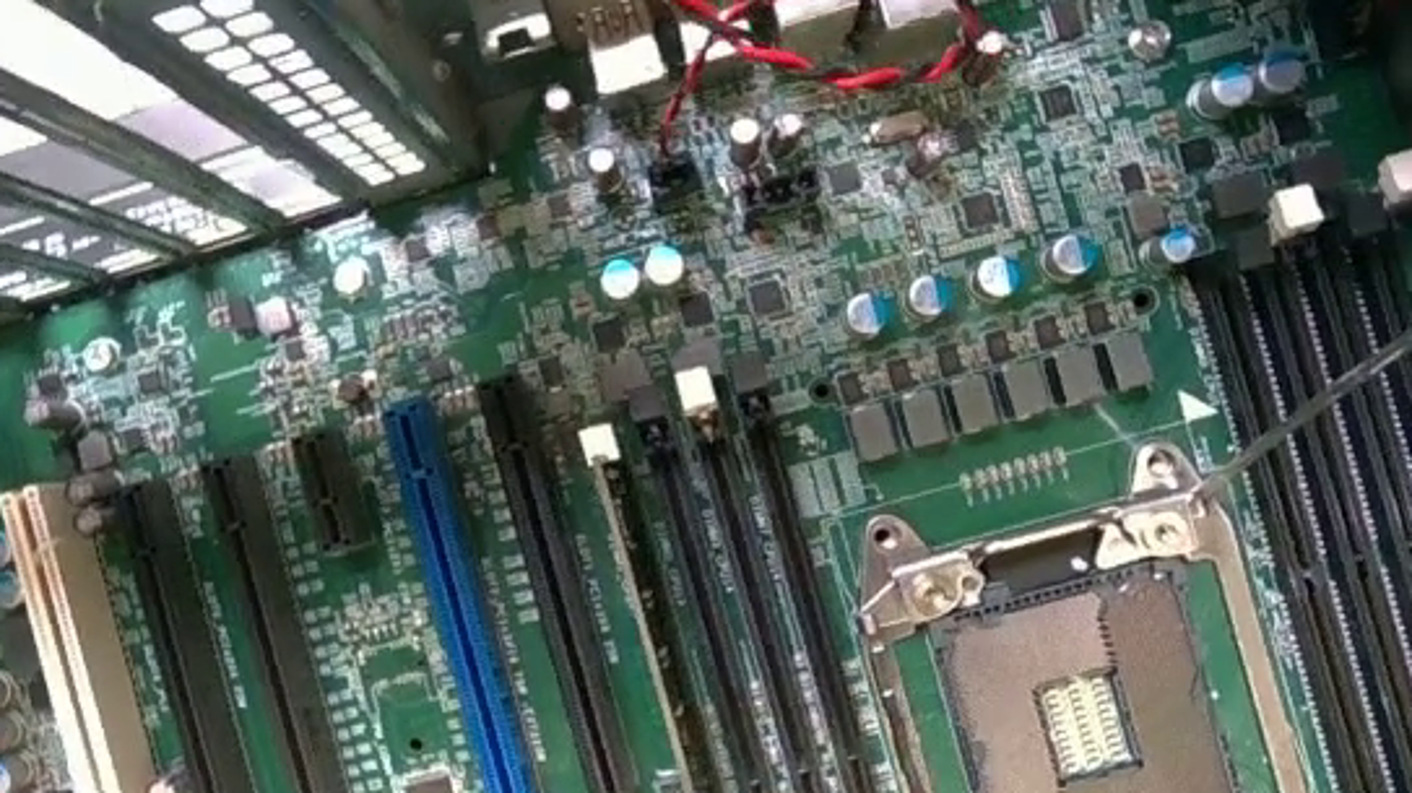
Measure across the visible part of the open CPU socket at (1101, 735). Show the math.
Actual size ~ 6.5 cm
Edges: (962, 771), (1277, 690)
Apparent size = sqrt((1277 - 962)**2 + (771 - 690)**2) = 325 px
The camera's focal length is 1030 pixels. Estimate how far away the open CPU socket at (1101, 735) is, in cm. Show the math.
Distance = focal length * actual size / apparent size = 1030 * 6.5 / 325 = 20.6 cm
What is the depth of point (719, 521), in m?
0.21
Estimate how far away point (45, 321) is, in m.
0.23
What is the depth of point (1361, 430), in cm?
19.7
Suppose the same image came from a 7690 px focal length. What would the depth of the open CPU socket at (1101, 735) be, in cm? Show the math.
Distance = focal length * actual size / apparent size = 7690 * 6.5 / 325 = 153.8 cm
